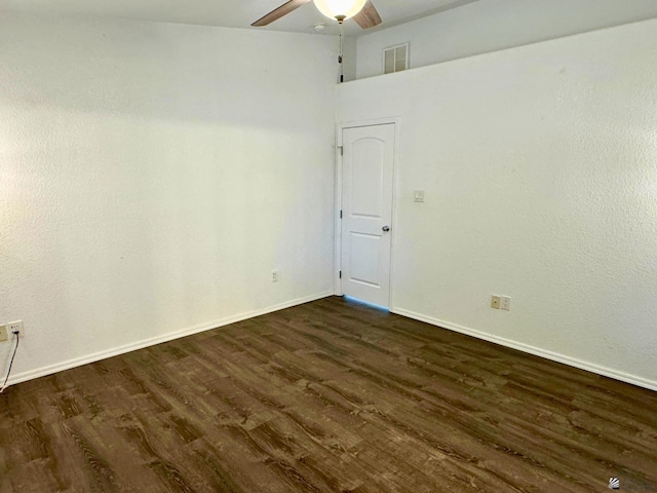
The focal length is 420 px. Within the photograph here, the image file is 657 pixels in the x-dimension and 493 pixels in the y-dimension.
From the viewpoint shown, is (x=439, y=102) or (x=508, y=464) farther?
(x=439, y=102)

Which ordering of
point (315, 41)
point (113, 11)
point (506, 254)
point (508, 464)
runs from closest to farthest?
point (508, 464), point (113, 11), point (506, 254), point (315, 41)

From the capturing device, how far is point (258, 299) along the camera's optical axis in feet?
14.3

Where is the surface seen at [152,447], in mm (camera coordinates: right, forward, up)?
(-974, 2299, -1110)

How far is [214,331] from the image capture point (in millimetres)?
3934

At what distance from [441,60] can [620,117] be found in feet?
5.73

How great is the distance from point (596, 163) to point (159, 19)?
11.4 ft

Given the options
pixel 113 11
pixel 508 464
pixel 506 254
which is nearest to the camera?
pixel 508 464

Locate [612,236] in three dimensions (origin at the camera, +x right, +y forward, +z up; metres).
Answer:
(2.03, 2.97, 0.07)

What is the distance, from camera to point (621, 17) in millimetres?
3023

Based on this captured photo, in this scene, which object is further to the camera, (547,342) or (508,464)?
(547,342)

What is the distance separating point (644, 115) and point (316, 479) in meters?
3.05

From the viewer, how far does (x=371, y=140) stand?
4.38 metres

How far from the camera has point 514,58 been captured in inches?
129

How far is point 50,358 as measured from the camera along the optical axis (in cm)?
313

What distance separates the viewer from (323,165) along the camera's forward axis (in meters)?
4.70

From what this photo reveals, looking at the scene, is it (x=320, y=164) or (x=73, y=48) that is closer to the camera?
(x=73, y=48)

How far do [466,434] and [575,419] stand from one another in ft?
2.42

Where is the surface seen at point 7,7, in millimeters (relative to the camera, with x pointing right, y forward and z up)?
(-2068, 2680, 1539)

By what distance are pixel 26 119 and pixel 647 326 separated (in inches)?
178

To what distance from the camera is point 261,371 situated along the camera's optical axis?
3.15m

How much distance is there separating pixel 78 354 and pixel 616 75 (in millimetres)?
4435

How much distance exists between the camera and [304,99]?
439 centimetres
